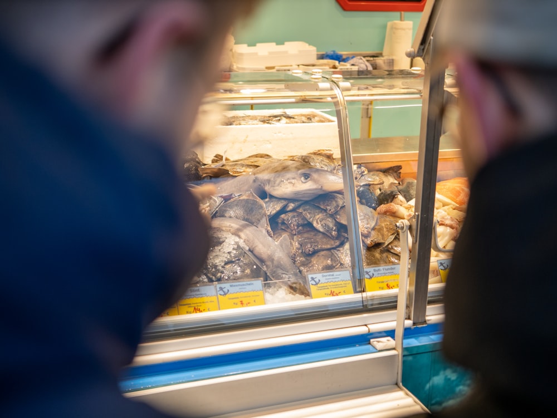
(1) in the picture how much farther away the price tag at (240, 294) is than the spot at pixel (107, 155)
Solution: 1.02 metres.
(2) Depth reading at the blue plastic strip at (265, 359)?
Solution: 1.86 metres.
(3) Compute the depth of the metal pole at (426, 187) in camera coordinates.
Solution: 1.79 metres.
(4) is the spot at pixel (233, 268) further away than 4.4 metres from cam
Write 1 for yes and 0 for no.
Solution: 0
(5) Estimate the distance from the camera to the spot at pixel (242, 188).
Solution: 2.07 metres.
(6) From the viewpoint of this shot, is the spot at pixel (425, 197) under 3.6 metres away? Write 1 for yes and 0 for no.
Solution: 1
